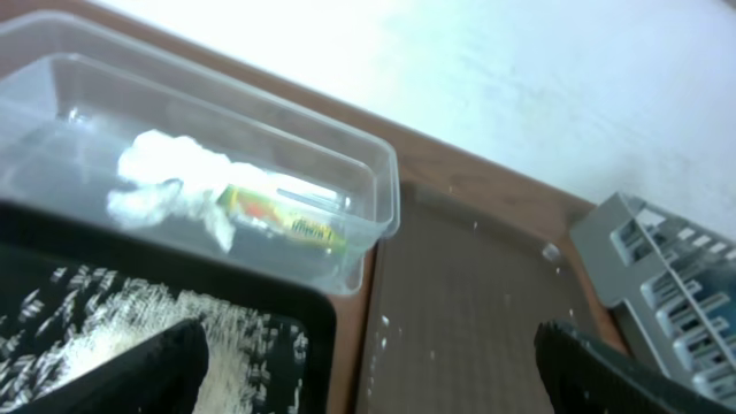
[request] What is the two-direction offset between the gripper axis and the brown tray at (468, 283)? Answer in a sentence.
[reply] Shift 4.5 inches to the right and 7.9 inches down.
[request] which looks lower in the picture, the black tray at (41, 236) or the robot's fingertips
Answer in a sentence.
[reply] In the picture, the robot's fingertips appear lower than the black tray at (41, 236).
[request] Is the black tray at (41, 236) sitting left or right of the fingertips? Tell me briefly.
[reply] left
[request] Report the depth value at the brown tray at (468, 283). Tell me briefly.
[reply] Around 17.2 inches.
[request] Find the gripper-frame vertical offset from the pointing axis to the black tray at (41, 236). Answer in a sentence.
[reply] The up/down move of the end effector in its own frame that lines it up with the black tray at (41, 236) is 2.4 inches down.
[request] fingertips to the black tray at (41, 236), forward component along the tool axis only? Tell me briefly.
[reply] Around 6.1 inches forward.
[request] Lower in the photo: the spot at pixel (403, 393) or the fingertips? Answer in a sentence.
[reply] The spot at pixel (403, 393) is lower in the photo.
